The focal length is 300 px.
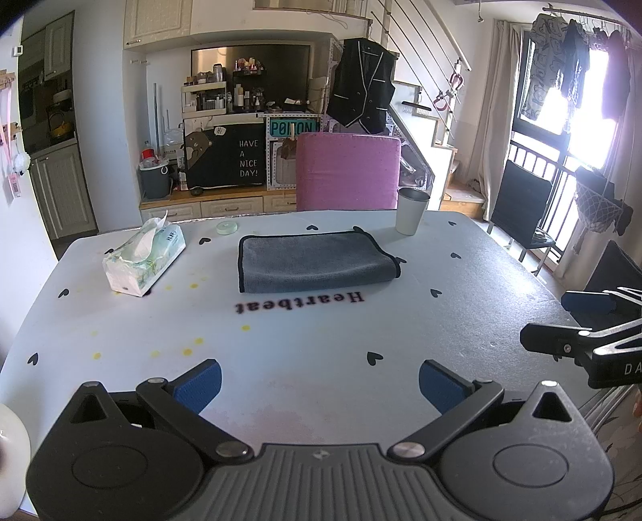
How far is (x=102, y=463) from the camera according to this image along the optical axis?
4.6cm

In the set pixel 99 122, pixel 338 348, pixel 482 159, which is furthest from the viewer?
pixel 482 159

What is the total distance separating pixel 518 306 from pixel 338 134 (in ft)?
5.44

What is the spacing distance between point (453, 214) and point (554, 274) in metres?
2.03

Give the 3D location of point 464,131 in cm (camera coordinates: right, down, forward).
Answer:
(150.3, -167.2, 252.1)

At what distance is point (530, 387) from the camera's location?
0.38 m

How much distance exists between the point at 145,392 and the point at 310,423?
0.941 ft

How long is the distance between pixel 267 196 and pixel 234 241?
1.63m

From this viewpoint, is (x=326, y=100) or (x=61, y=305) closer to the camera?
(x=61, y=305)

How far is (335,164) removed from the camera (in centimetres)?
186.2

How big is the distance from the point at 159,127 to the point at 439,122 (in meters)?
2.31

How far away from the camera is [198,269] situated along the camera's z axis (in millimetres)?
549

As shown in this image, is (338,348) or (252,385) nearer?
(252,385)

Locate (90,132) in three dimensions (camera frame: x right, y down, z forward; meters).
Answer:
(-1.622, -1.134, 1.420)

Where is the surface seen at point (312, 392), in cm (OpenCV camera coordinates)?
(-0.9, 12.9, 37.0)

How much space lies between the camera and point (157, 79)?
167.4 centimetres

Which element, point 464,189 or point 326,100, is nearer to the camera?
point 326,100

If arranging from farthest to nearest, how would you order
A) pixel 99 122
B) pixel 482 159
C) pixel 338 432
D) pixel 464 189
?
1. pixel 464 189
2. pixel 482 159
3. pixel 99 122
4. pixel 338 432

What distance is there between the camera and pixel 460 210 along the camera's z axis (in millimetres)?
2607

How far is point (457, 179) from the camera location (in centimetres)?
288.6

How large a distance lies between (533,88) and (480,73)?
1.13m

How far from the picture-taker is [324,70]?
1.70 m

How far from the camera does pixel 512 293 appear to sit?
1.851 ft
